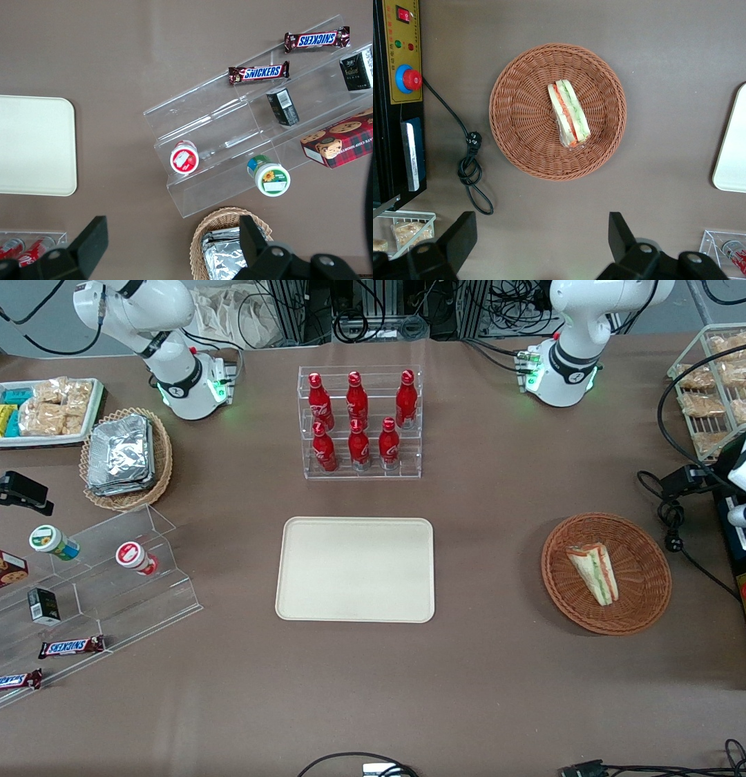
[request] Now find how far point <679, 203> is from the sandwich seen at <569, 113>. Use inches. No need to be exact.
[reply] 15 inches
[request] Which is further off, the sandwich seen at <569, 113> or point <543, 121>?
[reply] Point <543, 121>
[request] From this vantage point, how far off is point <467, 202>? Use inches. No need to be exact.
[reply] 24 inches
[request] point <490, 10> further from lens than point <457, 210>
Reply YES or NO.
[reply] NO
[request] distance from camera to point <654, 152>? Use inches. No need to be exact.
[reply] 22 inches
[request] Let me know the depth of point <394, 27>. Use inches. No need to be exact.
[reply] 17 inches
